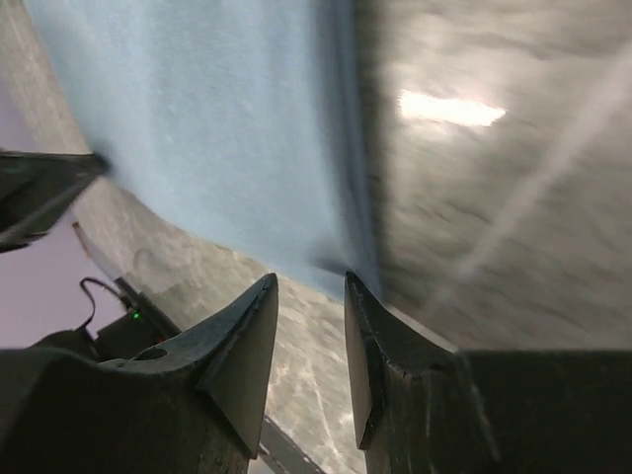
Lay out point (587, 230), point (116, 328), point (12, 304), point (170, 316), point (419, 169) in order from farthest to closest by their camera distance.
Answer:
point (12, 304) → point (116, 328) → point (170, 316) → point (419, 169) → point (587, 230)

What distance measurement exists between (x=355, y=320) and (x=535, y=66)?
7.7 cm

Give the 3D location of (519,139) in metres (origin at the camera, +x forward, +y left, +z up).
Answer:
(0.086, -0.044, 0.021)

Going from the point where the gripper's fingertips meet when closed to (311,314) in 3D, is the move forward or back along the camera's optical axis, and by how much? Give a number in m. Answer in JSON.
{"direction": "forward", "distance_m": 0.048}

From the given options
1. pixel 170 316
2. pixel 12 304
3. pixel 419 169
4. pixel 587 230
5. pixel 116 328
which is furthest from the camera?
pixel 12 304

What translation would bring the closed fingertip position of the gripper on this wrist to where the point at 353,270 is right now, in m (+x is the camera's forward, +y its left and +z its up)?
(-0.006, -0.016, 0.006)

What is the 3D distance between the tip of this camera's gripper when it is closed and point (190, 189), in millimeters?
90

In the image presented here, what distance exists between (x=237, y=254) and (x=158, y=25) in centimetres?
12.3

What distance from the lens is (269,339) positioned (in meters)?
0.137

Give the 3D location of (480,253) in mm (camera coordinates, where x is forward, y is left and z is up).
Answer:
(107, -43, -5)

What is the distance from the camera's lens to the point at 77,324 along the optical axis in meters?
0.765

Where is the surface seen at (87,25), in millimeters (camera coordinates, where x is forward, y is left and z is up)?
(190, 117, 104)

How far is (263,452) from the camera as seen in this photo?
0.414 meters

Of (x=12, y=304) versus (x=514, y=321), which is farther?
(x=12, y=304)

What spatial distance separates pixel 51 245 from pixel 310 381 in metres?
0.653

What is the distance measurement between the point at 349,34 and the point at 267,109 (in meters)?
0.039

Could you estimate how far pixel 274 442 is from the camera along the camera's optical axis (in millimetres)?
374

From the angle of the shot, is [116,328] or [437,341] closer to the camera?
[437,341]

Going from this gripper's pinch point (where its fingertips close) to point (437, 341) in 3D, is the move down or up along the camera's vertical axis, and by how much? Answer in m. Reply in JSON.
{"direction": "down", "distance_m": 0.019}

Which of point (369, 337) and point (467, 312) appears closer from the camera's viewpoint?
point (369, 337)

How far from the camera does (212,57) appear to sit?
0.132 meters

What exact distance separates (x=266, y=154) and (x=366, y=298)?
0.064m

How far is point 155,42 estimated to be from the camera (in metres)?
0.152

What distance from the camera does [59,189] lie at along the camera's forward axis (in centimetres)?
27.3

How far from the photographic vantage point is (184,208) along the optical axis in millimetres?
216

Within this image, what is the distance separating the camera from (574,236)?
87 mm
